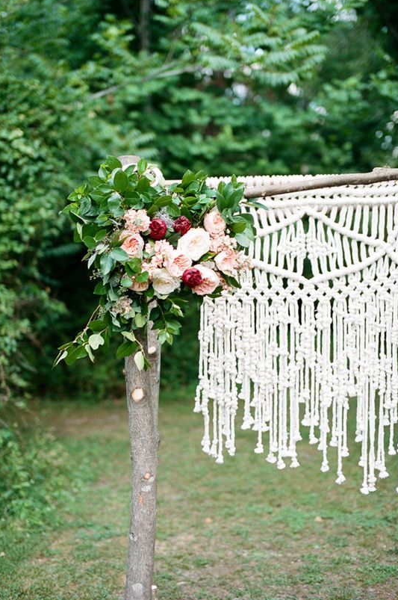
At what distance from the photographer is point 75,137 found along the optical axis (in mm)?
4458

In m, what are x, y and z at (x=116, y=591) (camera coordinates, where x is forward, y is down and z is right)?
(2.65, 1.26, -0.36)

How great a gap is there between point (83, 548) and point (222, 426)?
1408mm

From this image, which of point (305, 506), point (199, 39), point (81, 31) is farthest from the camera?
point (81, 31)

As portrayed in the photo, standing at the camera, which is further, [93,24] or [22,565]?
[93,24]

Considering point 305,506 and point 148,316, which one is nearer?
point 148,316

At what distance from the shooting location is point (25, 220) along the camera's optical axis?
12.0 feet

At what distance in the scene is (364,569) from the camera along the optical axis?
9.02 feet

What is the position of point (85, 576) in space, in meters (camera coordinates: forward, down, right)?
(2.78, 1.26, -0.52)

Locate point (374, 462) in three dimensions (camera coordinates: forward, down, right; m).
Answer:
(2.06, 0.55, 0.59)

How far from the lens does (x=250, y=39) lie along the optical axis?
14.2 ft

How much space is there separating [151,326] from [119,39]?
326 cm

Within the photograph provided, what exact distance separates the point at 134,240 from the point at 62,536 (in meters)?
2.09

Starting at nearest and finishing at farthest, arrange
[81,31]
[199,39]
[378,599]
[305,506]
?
[378,599], [305,506], [199,39], [81,31]

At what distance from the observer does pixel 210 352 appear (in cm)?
213

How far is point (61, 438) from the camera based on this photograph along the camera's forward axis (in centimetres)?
499

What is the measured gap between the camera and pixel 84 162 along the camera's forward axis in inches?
180

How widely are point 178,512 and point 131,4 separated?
483 centimetres

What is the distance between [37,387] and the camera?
258 inches

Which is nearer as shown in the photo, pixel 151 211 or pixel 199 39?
pixel 151 211

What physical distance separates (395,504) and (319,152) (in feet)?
12.6

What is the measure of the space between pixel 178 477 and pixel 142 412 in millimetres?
2264

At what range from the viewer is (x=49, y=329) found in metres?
6.28
